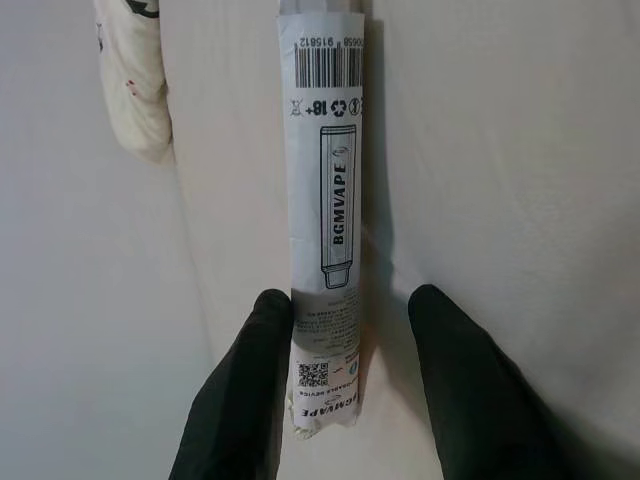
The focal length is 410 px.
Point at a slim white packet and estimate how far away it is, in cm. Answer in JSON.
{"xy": [326, 219], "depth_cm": 9.8}
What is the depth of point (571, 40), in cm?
6.0
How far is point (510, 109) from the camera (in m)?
0.067
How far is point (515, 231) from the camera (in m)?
0.072
